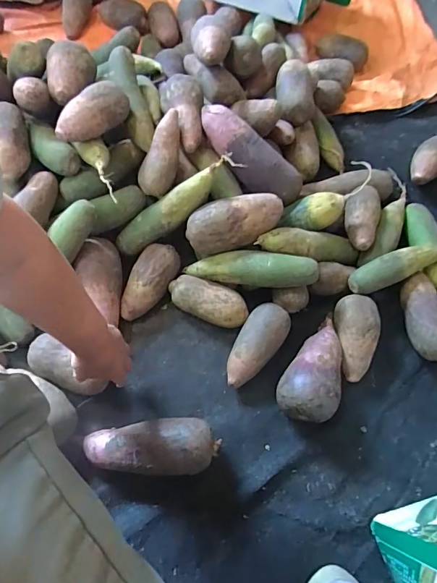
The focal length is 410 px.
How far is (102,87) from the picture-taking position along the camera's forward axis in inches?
24.87

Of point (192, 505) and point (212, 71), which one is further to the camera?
point (212, 71)

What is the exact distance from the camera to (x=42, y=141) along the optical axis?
64.5 centimetres

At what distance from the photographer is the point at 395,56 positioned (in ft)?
3.282

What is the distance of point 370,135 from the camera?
35.80 inches

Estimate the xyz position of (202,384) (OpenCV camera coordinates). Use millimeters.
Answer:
(-26, 151, 660)

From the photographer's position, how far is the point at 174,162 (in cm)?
67.7

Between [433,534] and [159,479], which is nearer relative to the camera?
[433,534]

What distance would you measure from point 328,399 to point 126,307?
1.155 ft

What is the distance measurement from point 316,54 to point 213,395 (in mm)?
886

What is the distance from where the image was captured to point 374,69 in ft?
3.238

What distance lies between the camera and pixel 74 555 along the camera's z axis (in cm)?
22.9

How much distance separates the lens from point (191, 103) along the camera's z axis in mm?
683

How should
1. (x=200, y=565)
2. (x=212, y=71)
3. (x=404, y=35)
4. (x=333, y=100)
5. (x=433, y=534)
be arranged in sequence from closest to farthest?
1. (x=433, y=534)
2. (x=200, y=565)
3. (x=212, y=71)
4. (x=333, y=100)
5. (x=404, y=35)

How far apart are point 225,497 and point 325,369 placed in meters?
0.233

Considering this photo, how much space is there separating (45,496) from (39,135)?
1.884ft

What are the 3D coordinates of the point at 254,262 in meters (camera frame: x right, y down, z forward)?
(0.058, -0.046, 0.654)

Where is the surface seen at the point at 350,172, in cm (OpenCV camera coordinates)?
(26.2, -23.6, 80.7)

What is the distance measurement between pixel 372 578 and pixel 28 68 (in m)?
0.928

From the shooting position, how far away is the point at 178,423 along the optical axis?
1.879ft

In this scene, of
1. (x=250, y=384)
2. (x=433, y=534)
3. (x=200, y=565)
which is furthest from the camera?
(x=250, y=384)

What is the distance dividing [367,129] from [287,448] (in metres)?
0.713
